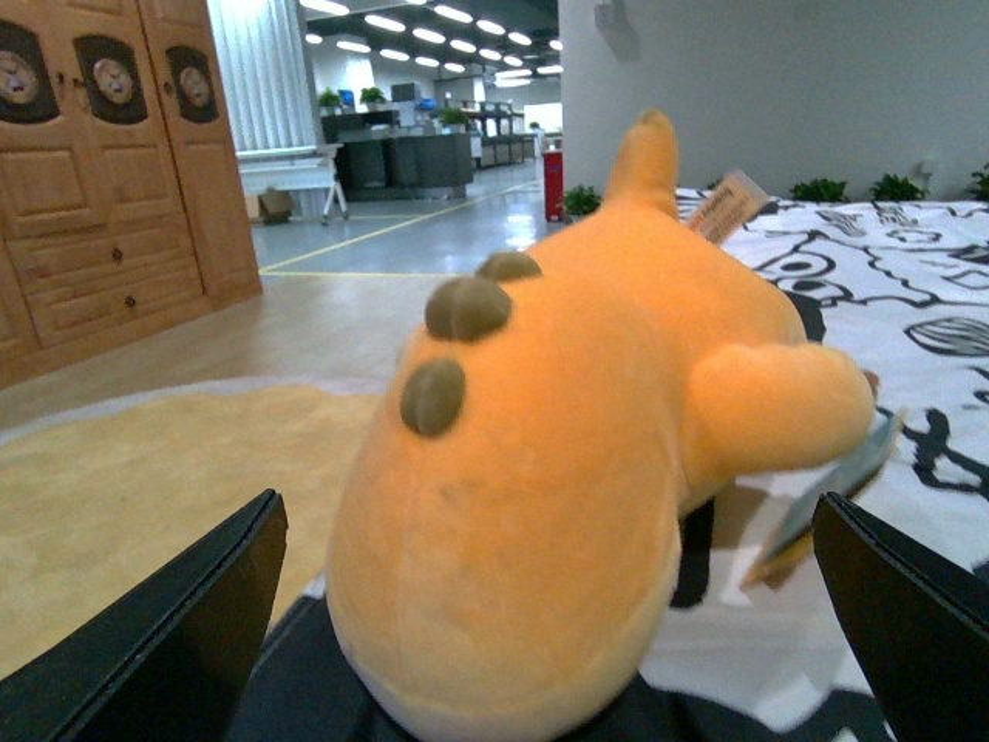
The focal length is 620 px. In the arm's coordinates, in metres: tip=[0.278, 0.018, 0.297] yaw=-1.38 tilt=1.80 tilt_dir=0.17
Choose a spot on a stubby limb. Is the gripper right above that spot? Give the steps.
Stubby limb: pixel (773, 405)
Going straight down, the gripper lands: below the picture
Error right in the picture ≈ 0.073 m
Error up in the picture ≈ 0.084 m
Picture right, in the arm's axes = (cos(yaw), sin(yaw)) = (cos(-1.38), sin(-1.38)) = (0.190, -0.982)
Picture up, in the arm's axes = (-sin(yaw), cos(yaw)) = (0.982, 0.190)
Move = error right × picture right + error up × picture up = 0.073 × (0.190, -0.982) + 0.084 × (0.982, 0.190) = (0.096, -0.056) m
Goal = tip + move = (0.278, 0.018) + (0.096, -0.056) = (0.374, -0.038) m
Length of the move = √(0.096² + (-0.056)²) = 0.111 m
Lined up (within 0.02 m)? 0.111 ≥ 0.02, so no
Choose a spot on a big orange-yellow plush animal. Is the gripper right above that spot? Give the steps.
Big orange-yellow plush animal: pixel (541, 418)
Going straight down, the gripper lands: below the picture
Error right in the picture ≈ 0.002 m
Error up in the picture ≈ 0.047 m
Picture right, in the arm's axes = (cos(yaw), sin(yaw)) = (cos(-1.38), sin(-1.38)) = (0.190, -0.982)
Picture up, in the arm's axes = (-sin(yaw), cos(yaw)) = (0.982, 0.190)
Move = error right × picture right + error up × picture up = 0.002 × (0.190, -0.982) + 0.047 × (0.982, 0.190) = (0.047, 0.007) m
Goal = tip + move = (0.278, 0.018) + (0.047, 0.007) = (0.325, 0.025) m
Length of the move = √(0.047² + 0.007²) = 0.048 m
Lined up (within 0.02 m)? 0.048 ≥ 0.02, so no
